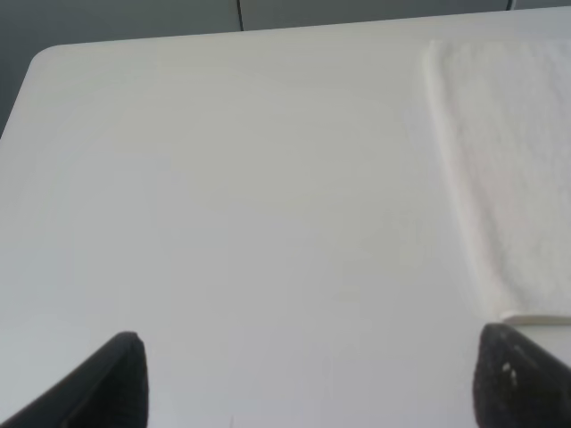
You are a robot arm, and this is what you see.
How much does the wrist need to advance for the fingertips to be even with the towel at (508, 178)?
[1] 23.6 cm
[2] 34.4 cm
[2]
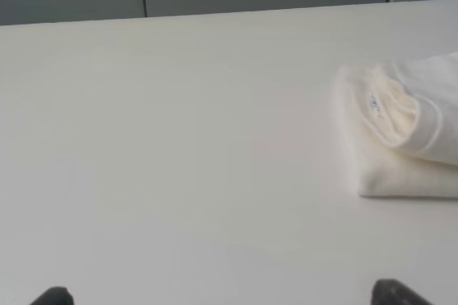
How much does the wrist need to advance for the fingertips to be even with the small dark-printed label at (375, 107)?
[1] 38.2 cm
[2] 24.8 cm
[1]
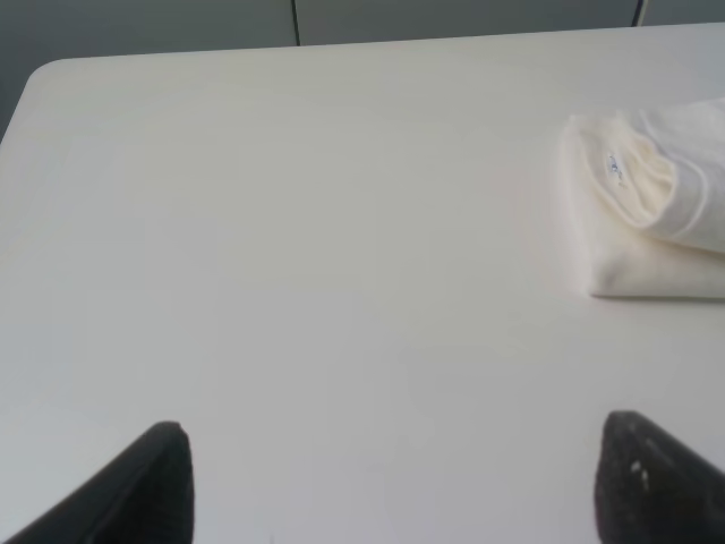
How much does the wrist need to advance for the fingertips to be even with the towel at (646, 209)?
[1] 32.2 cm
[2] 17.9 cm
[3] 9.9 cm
[1]
